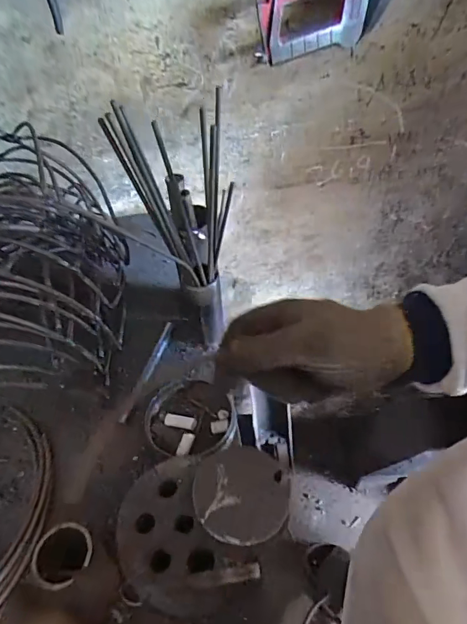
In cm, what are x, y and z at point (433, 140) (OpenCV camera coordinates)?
(35.3, -30.2, 74.0)

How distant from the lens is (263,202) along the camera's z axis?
0.772 m

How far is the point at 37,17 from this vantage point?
52.8 cm

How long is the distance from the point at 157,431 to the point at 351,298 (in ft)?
2.270

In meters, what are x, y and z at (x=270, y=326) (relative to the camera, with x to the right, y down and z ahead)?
(0.027, 0.011, 0.302)

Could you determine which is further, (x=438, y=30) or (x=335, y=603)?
(x=335, y=603)

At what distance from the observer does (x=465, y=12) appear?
1.952 ft

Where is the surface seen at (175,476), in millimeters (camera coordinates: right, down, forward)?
(-49, 141, 358)

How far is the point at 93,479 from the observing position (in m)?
0.400

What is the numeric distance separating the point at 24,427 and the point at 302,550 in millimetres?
935

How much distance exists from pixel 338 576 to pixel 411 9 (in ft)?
3.959

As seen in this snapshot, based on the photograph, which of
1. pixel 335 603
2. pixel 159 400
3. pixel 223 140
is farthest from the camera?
pixel 335 603

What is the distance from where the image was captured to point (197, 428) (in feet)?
1.417

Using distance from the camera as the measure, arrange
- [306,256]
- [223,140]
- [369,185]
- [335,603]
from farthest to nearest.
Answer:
[335,603] → [306,256] → [369,185] → [223,140]

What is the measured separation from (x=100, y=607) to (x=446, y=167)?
84.3 cm

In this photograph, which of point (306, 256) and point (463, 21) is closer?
point (463, 21)

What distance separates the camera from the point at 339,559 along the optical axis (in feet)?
3.594

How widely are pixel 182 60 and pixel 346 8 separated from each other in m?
0.225

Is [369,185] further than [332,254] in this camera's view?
No

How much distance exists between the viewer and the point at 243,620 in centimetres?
33.3

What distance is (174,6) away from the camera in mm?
541

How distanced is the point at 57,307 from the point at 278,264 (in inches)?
21.36

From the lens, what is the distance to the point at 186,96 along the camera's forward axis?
2.055ft
